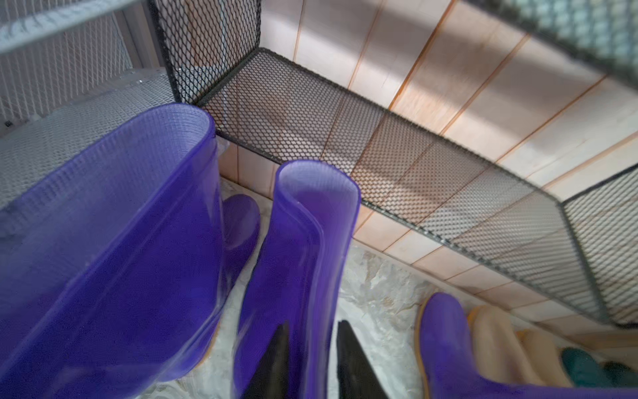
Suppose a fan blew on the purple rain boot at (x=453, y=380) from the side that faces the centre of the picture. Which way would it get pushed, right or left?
right
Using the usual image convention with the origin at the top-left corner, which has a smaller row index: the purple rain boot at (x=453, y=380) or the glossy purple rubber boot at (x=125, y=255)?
the glossy purple rubber boot
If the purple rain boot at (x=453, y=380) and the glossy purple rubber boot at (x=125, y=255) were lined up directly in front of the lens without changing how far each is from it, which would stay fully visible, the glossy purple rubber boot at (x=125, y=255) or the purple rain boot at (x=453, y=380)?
the glossy purple rubber boot
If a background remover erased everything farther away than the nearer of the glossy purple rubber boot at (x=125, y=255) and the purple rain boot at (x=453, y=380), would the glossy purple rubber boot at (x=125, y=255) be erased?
no
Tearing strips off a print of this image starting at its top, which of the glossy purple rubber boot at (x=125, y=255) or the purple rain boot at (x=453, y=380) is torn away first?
the glossy purple rubber boot
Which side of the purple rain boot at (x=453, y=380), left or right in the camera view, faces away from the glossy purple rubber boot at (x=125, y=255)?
right
